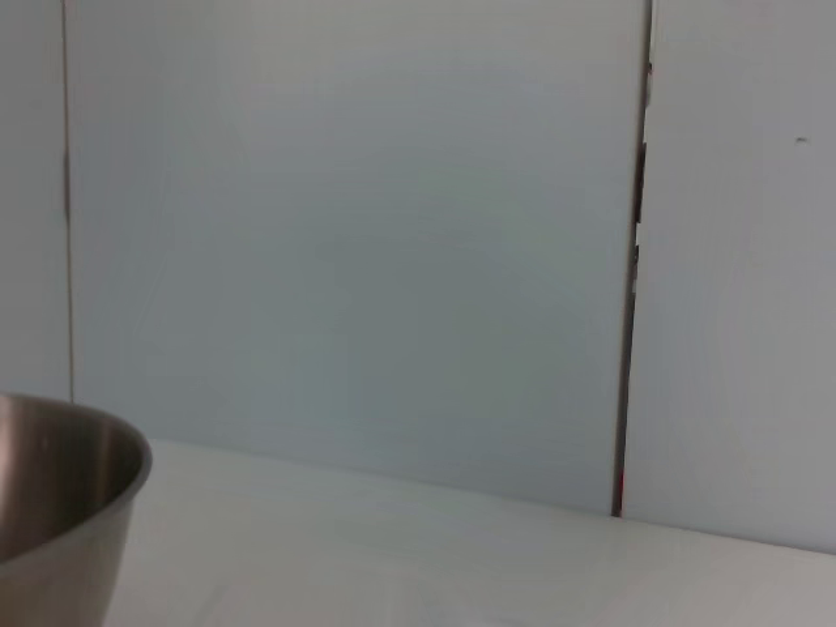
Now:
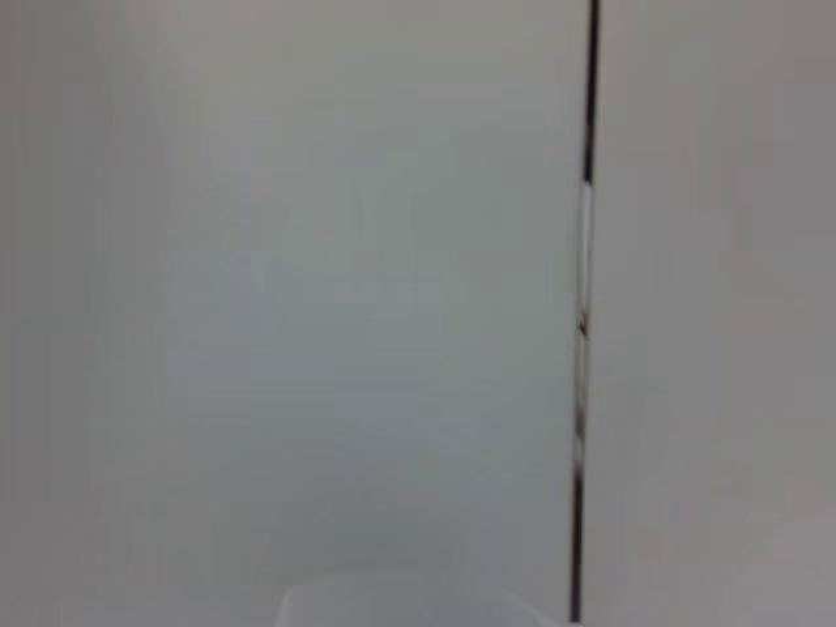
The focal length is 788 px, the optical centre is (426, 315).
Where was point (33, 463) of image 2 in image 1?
[164, 152]
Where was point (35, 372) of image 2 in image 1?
[155, 71]
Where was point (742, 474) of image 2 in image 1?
[806, 118]
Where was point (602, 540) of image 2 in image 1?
[661, 191]
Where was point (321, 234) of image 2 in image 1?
out of view
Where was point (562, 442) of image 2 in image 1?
[627, 100]
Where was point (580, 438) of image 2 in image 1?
[645, 94]
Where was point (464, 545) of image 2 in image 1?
[532, 204]
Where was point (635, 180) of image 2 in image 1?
out of view
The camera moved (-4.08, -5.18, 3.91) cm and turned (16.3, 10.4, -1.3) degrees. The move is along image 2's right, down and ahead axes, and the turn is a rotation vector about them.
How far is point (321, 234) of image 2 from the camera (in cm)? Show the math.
Same point in image 1: out of view, so can't triangulate
Depth by eye: about 44.5 cm
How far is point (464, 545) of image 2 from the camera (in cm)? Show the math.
Same point in image 1: (532, 204)
Lens distortion: small
Corrected for the turn = (532, 204) rotated by (-16.3, -10.4, 1.3) degrees = (387, 431)
Parallax in y = 431 - 545 = -114 px
Pixels from centre = 431 - 315 = 116 px
Depth = (focal length * move down - pixels from centre * move ahead) / parallax = (788 * (-5.18) - 116 * 3.91) / (-114) = (-4081.84 - 453.56) / (-114) = -4535.4 / (-114) = 39.8 cm
